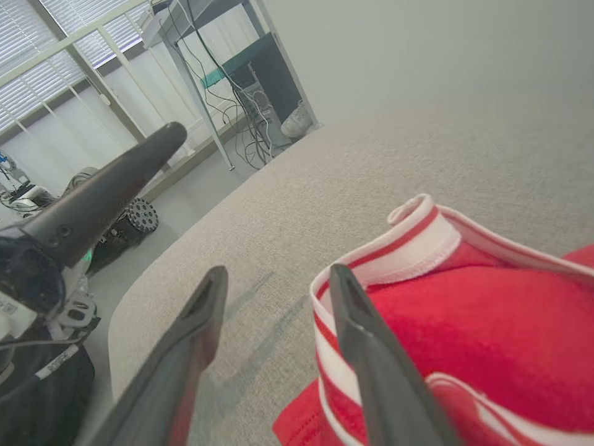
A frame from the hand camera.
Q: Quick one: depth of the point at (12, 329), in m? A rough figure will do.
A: About 0.10 metres.
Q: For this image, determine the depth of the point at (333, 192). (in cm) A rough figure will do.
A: About 33 centimetres.
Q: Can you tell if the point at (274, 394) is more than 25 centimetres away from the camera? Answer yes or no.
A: No.
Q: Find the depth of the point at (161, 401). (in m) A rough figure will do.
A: About 0.06 metres.
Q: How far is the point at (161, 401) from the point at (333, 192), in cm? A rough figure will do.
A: About 28 centimetres.
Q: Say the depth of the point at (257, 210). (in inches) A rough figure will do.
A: About 16 inches.
